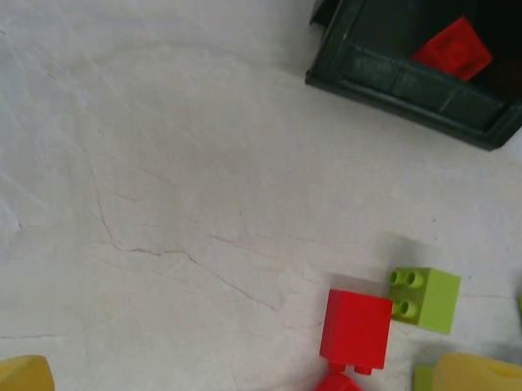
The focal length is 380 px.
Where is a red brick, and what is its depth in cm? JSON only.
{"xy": [454, 50], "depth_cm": 22.1}
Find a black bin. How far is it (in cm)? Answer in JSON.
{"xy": [390, 89], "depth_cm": 20.0}
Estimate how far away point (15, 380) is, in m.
0.08
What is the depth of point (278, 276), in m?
0.21
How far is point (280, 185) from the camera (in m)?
0.22
